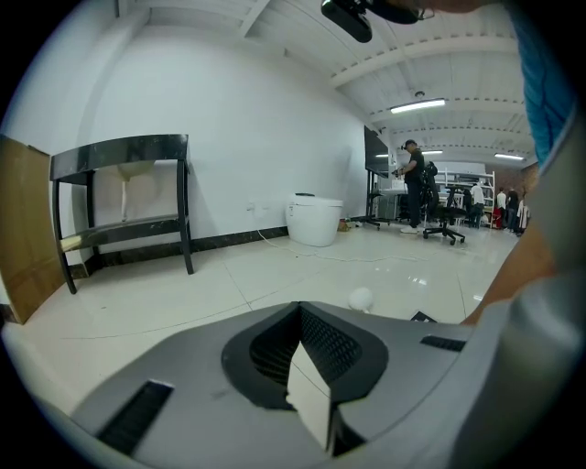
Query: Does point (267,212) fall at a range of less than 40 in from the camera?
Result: no
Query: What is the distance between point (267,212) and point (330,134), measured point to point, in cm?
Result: 175.8 cm
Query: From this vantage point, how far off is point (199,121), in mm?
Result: 956 mm
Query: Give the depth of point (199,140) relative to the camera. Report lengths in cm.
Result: 101.2 cm
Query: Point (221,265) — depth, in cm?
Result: 94.4 cm
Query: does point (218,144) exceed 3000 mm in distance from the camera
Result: no
